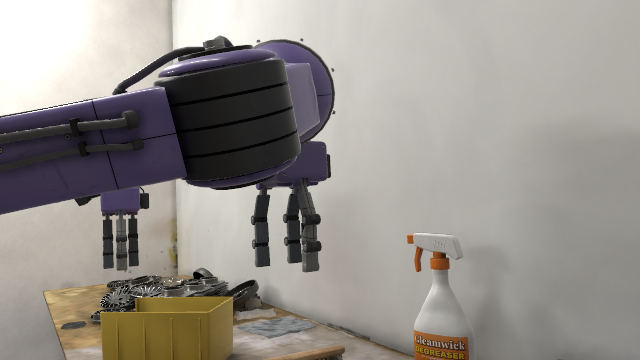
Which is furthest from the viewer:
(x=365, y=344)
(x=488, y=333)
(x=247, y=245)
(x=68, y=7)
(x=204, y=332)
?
(x=68, y=7)

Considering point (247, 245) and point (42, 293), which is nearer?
point (247, 245)

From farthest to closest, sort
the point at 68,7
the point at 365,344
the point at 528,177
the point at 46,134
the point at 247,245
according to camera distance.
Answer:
the point at 68,7 → the point at 247,245 → the point at 365,344 → the point at 528,177 → the point at 46,134

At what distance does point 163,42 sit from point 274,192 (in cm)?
140.2

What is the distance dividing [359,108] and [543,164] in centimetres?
50.1

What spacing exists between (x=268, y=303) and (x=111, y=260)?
627 millimetres

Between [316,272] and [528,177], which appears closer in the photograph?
[528,177]

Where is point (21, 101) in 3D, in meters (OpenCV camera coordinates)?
(-1.352, -0.355, 2.111)

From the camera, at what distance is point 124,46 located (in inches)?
93.26

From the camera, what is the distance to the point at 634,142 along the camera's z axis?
63.8 cm

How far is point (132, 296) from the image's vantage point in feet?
4.929

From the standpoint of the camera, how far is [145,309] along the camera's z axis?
3.581 ft

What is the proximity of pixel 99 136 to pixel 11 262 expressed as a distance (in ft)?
7.089

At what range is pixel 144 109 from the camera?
0.309 meters

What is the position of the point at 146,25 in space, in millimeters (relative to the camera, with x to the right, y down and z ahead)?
(-906, -807, 2435)

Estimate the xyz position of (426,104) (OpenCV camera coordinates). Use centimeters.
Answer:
(22.0, -15.6, 96.1)

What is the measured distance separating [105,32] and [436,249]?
2.152m

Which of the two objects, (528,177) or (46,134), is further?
(528,177)

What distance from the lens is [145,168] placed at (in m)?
0.318

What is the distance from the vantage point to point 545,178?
2.447ft

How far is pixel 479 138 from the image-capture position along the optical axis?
85.2 cm

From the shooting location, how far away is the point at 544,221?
74.8cm

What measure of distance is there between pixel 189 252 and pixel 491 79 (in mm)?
1810
